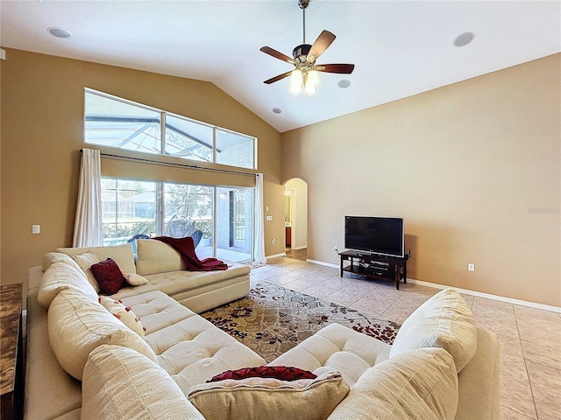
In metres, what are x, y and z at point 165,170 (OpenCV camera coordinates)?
(-2.17, -0.75, 4.55)

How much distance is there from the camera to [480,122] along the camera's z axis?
385 cm

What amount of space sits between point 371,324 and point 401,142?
3.43m

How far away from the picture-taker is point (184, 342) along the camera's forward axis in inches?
66.5

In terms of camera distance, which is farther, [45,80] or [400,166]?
[400,166]

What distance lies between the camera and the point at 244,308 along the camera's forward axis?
3.32 metres

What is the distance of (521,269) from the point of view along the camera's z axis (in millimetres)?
3561

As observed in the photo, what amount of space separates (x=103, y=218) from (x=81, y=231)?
0.43 meters

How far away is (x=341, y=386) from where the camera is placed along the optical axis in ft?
2.46

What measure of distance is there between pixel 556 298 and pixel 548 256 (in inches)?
22.9

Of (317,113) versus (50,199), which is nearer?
(50,199)

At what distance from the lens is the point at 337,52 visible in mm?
3775

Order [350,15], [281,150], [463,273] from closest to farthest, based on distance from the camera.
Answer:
[350,15] → [463,273] → [281,150]

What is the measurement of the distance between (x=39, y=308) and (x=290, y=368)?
1.74 m

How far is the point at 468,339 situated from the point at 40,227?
15.6ft

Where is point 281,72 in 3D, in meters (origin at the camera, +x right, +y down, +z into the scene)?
(0.02, -2.47, 4.31)

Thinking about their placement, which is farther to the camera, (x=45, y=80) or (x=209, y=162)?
(x=209, y=162)

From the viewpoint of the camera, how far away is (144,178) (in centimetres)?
428

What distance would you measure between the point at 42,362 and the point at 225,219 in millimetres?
4658

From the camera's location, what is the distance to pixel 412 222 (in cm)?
454

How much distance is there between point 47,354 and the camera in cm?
112

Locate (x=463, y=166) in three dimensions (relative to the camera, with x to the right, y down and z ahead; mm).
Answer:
(3038, -721, 4008)

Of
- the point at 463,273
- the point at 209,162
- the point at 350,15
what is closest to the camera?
the point at 350,15
